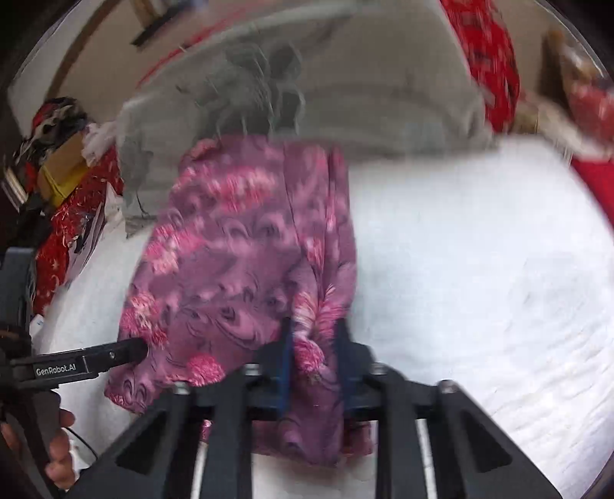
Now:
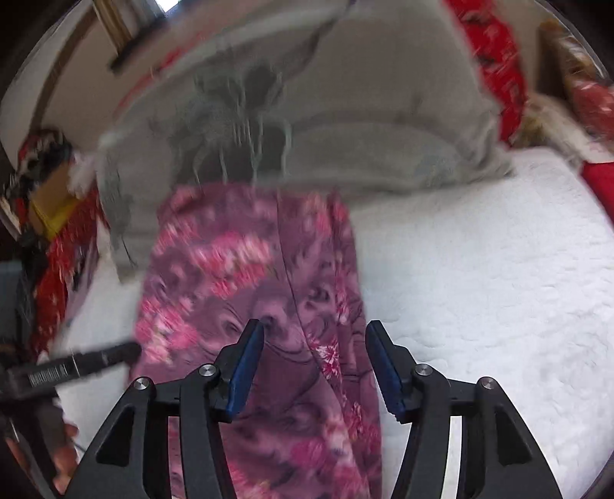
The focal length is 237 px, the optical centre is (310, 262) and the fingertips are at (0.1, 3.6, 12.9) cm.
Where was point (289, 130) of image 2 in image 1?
[302, 98]
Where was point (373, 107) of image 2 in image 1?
[374, 83]
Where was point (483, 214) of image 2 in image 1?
[467, 174]
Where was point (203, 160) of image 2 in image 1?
[225, 119]
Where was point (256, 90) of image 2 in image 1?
[278, 65]
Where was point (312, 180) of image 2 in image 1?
[319, 138]
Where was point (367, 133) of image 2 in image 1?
[367, 103]
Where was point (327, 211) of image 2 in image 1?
[326, 155]
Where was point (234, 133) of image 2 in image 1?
[257, 98]
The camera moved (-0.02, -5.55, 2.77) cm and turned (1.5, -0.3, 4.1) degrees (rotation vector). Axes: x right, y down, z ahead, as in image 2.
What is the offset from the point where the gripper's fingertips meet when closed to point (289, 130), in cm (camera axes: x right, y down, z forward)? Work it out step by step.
In image 1: (302, 98)
Lens distortion: too large to triangulate
Depth by eye: about 20.0 cm
Right of the camera: about -2.1 cm
Down from the camera: about -12.6 cm
From the fingertips = (right, down, depth) - fingertips = (-2.1, -12.6, 20.0) - (0.1, 3.6, 12.9) = (-2.2, -16.2, 7.1) cm
Between the fingers? no
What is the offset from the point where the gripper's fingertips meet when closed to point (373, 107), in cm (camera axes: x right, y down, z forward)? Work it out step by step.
In image 1: (374, 83)
Lens distortion: too large to triangulate
Depth by eye: about 17.3 cm
Right of the camera: about 5.7 cm
Down from the camera: about -13.8 cm
From the fingertips = (right, down, depth) - fingertips = (5.7, -13.8, 17.3) - (0.1, 3.6, 12.9) = (5.6, -17.4, 4.4) cm
Between the fingers? no
